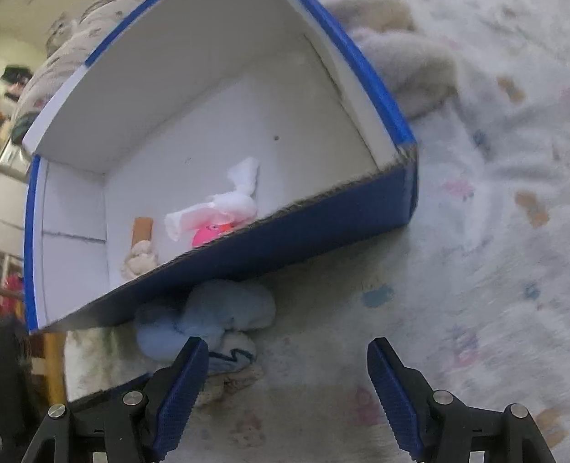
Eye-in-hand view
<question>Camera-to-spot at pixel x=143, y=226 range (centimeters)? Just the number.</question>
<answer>26.5</answer>
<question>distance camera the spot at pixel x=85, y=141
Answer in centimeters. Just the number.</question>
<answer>27.2</answer>
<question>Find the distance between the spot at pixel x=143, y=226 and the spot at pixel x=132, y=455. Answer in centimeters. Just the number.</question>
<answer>25.1</answer>
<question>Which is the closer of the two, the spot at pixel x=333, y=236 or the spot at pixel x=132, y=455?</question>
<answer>spot at pixel x=132, y=455</answer>
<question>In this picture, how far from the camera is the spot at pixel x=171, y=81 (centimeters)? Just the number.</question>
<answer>25.2</answer>
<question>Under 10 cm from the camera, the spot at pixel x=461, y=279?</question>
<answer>no</answer>
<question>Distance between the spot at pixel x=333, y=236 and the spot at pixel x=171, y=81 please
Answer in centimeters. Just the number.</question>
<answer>24.8</answer>
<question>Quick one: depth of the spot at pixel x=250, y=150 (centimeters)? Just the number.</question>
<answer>23.5</answer>
